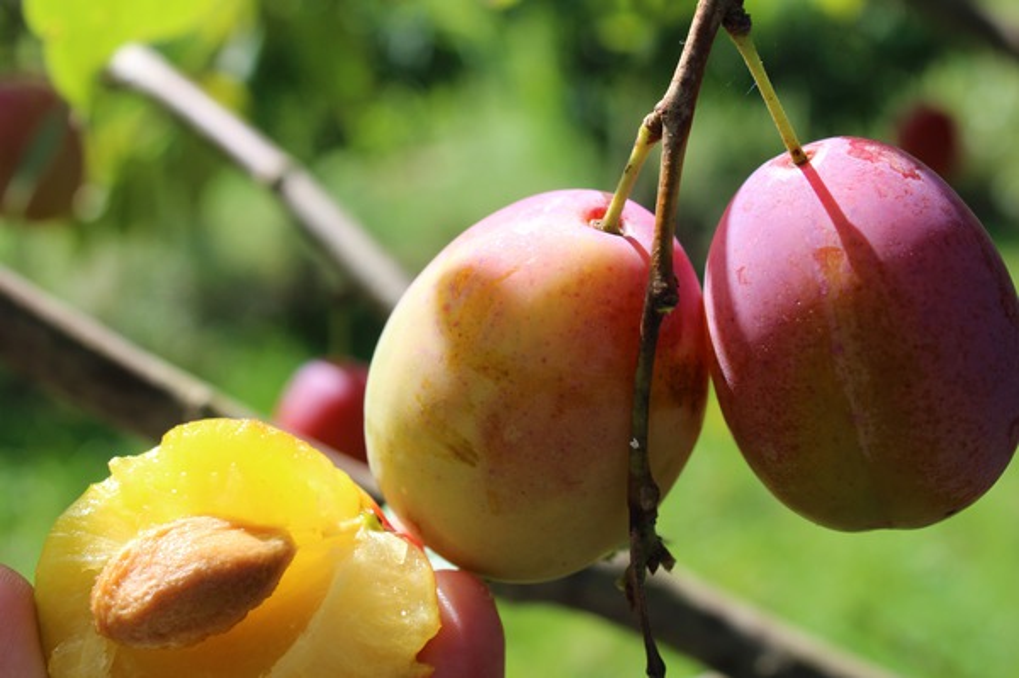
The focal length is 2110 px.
the plum at column 532, row 388 compared to the branch at column 265, row 170, nearer: the plum
the plum stem at column 763, row 82 tip-to-tip length: 0.019 m
the plum at column 532, row 388 physical width: 0.046 m
the branch at column 265, row 170 breadth: 0.008 m
